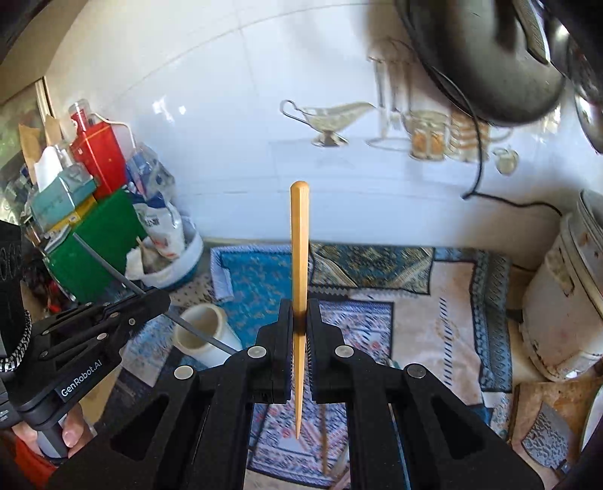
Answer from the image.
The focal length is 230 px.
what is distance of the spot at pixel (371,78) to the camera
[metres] 0.230 m
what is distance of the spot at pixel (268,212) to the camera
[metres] 0.451 m
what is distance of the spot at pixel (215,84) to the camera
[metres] 0.289 m
